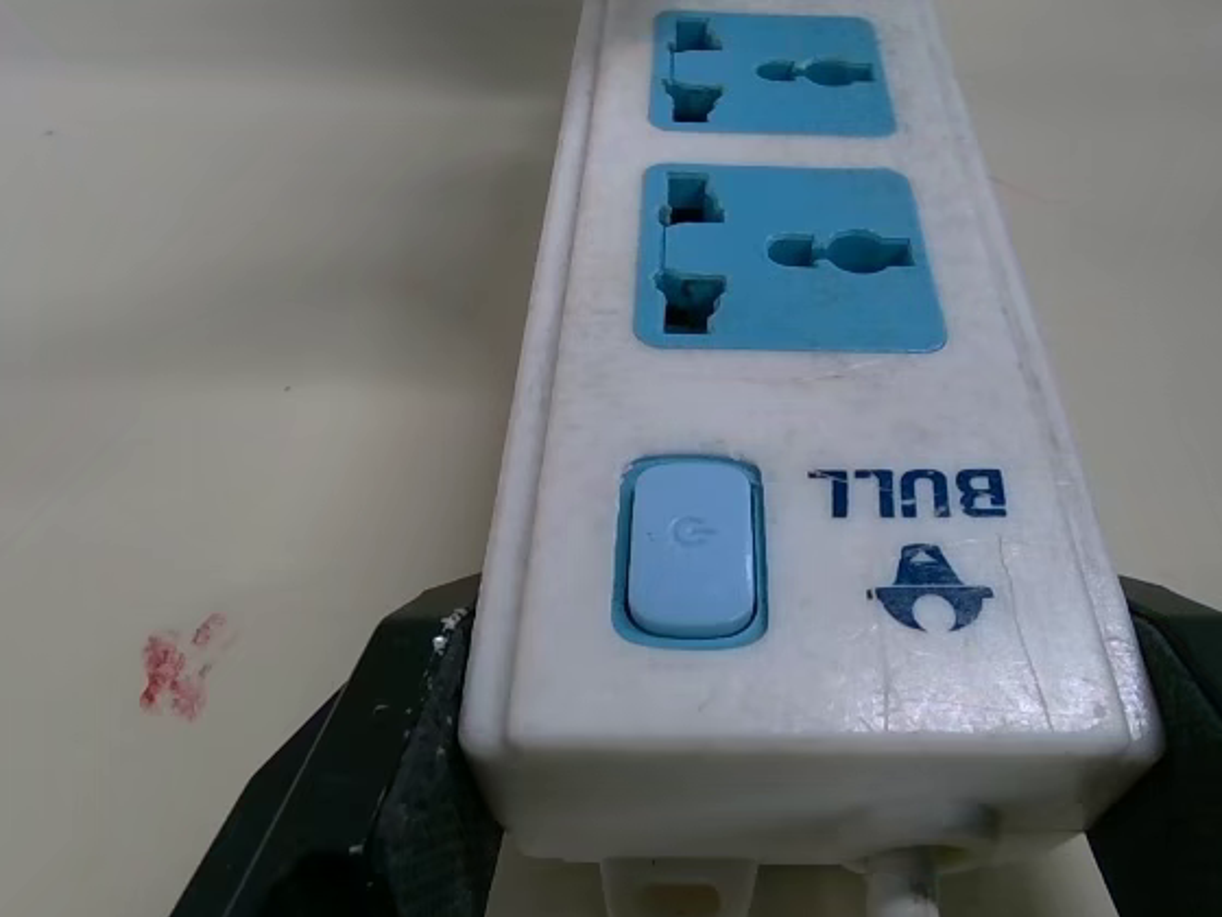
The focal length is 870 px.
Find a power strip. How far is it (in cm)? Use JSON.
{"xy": [801, 621], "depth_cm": 7.1}
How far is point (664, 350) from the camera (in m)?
0.088
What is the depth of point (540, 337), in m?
0.091
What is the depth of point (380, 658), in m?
0.071
